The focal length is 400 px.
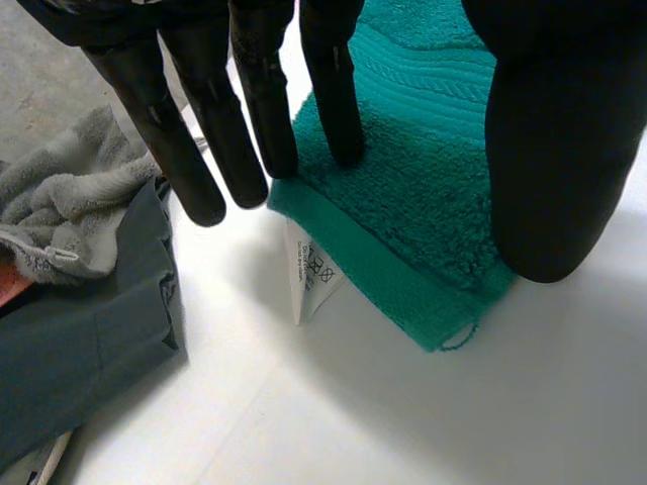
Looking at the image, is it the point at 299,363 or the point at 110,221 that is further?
the point at 110,221

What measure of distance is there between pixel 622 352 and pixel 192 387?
0.466 ft

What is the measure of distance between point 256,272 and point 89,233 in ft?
0.791

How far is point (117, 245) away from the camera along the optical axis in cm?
30.2

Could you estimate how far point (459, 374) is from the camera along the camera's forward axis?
10.6 centimetres

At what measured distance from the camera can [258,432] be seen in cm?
12.8

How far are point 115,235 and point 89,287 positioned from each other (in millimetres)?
61

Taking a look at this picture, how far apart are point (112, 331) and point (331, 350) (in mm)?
104

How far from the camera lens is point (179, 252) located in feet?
0.786

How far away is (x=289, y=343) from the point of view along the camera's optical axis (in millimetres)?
143

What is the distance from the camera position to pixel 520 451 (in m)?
0.088

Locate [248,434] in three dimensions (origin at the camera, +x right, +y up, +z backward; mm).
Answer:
(-25, -62, -130)

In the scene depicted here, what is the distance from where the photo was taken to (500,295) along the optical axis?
0.372 ft

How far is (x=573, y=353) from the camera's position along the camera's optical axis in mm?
96

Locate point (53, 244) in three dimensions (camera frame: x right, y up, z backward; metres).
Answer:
(-0.209, 0.001, -0.303)

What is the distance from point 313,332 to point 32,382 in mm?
127

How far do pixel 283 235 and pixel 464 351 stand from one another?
10.3cm

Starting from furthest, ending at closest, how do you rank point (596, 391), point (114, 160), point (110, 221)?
point (114, 160)
point (110, 221)
point (596, 391)

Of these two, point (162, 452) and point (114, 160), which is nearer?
point (162, 452)

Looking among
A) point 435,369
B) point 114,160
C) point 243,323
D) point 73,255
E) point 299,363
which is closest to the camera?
point 435,369

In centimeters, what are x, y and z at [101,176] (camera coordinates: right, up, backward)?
(-20.2, 6.3, -35.7)

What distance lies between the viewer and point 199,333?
17.6 cm

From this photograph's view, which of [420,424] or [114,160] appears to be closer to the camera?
[420,424]
